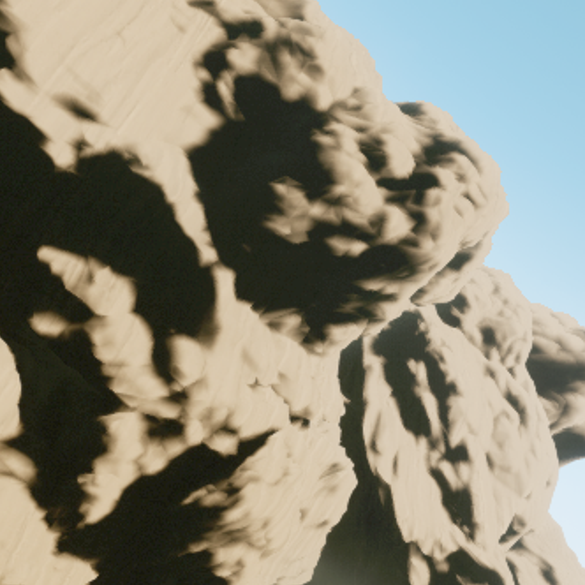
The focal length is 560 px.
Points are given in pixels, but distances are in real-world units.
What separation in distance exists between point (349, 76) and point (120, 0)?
15.1m

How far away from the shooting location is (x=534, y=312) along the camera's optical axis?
78.3 m

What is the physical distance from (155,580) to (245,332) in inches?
591

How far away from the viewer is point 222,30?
3537 centimetres

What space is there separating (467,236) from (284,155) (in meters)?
13.0

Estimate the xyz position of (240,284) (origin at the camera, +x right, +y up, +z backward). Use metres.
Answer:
(-2.97, 0.39, -31.35)

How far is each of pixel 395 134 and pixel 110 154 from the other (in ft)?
57.2

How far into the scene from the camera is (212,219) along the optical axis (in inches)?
1198

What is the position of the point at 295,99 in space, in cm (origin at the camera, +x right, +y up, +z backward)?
(3, 1188, -3574)

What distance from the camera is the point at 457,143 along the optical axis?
3775 cm

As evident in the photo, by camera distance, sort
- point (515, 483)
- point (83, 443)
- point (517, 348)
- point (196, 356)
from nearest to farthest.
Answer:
point (83, 443)
point (196, 356)
point (515, 483)
point (517, 348)

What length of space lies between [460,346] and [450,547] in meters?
20.5

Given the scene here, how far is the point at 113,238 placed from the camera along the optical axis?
97.4 feet

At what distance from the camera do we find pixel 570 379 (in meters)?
73.8

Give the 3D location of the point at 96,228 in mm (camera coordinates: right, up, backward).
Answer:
(-10406, 3362, -29035)

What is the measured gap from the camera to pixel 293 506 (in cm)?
3141

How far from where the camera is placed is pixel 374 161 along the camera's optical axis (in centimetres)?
3403

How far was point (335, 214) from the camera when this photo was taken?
32.0 m

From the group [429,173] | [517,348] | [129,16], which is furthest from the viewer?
[517,348]

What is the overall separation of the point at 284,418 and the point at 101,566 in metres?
12.4

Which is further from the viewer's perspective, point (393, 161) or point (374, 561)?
point (374, 561)

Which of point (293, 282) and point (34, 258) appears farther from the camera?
point (293, 282)

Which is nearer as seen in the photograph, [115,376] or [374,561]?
[115,376]
